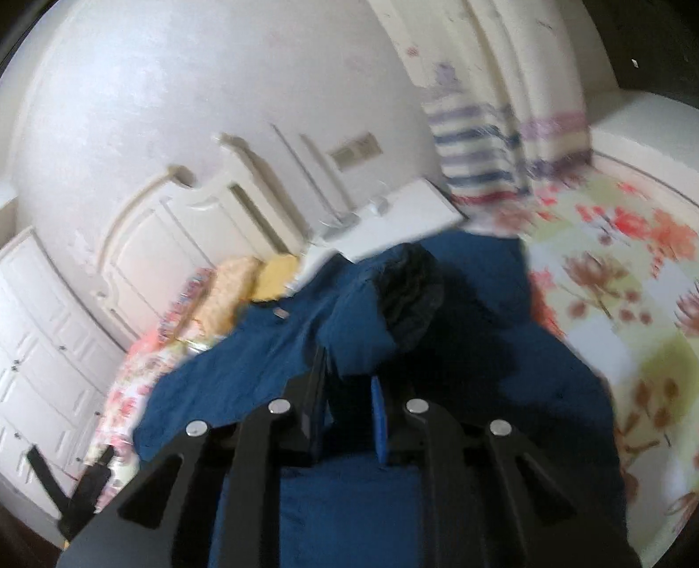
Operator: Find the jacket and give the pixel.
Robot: 483,394
